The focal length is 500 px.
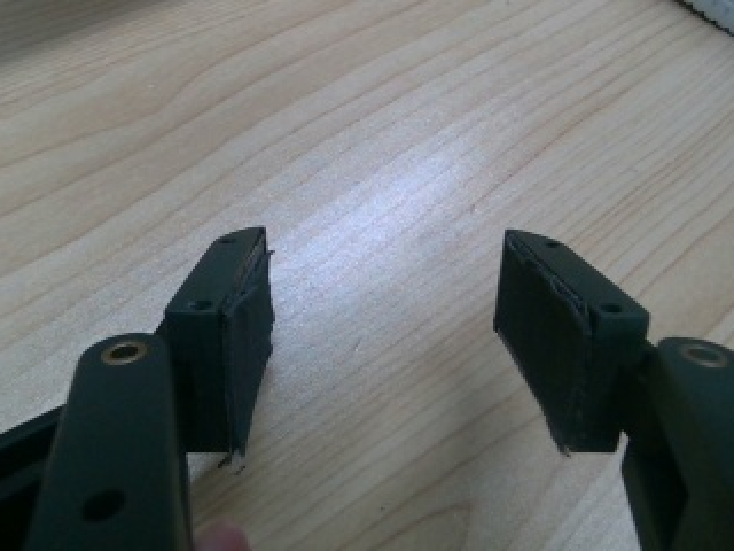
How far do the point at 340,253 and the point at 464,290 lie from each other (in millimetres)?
32

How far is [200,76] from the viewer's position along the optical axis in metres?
0.134

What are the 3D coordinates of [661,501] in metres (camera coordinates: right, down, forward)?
(0.039, 0.030, 0.066)

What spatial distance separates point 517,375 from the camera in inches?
4.72

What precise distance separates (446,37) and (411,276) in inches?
3.31

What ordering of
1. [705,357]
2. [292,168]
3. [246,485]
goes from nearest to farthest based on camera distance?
[705,357], [246,485], [292,168]

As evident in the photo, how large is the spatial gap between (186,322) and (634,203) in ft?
0.435

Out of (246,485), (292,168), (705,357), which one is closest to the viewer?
(705,357)

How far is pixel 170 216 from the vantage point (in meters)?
0.117

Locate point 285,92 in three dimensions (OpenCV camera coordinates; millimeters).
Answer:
(-23, -51, 138)

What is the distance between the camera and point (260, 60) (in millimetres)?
140

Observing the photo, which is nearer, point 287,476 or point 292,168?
point 287,476

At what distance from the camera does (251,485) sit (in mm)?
100

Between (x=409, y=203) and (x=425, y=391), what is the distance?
49mm

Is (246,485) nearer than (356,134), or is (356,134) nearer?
(246,485)

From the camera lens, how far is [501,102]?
0.499ft

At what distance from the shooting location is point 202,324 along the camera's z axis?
0.069 metres

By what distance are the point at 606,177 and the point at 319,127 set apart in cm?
8.6

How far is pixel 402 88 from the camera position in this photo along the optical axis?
0.147 meters

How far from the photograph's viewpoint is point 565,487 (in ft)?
0.367

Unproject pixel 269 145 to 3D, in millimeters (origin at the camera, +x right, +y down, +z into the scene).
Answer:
(-26, -34, 130)

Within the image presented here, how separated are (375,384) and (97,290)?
6.5 cm

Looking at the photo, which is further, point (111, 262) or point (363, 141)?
point (363, 141)
